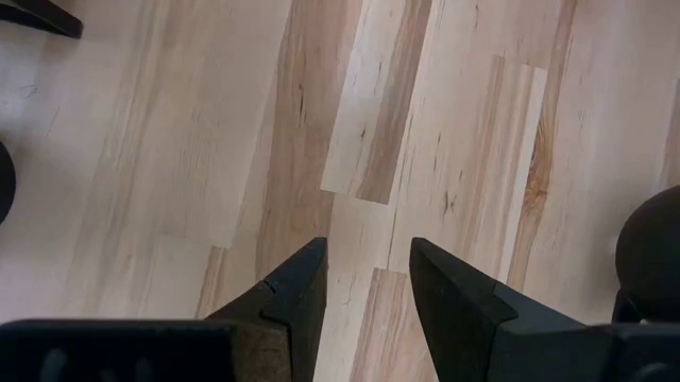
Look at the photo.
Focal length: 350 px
The depth of point <649, 82> is 23.7 cm.
Point <527, 249> appears at a camera distance of 22.6 cm.
The z-distance from the camera to point <409, 215> is 21.9 cm.
